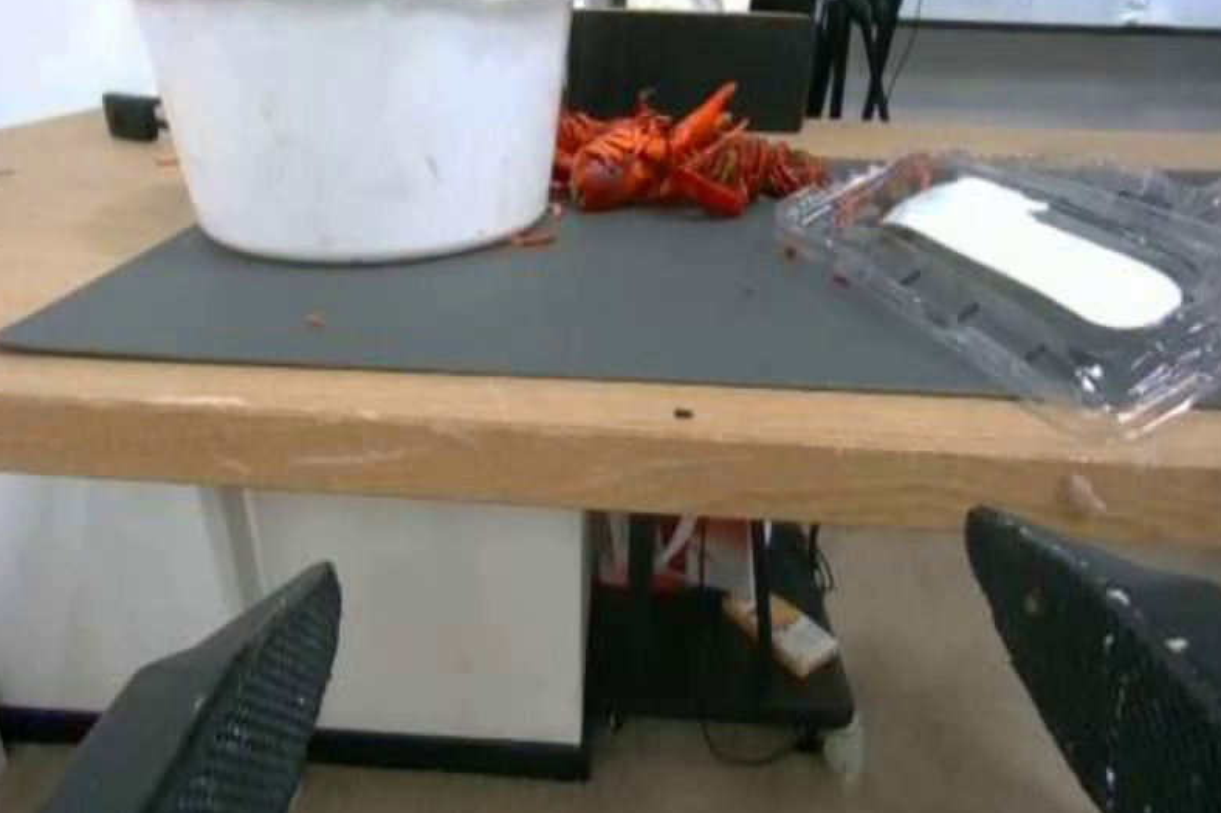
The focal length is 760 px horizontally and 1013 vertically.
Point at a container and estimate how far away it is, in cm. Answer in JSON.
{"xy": [361, 118], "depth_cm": 31.7}
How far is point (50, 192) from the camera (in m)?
0.462
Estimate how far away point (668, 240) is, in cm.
39.3
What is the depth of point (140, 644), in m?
1.166
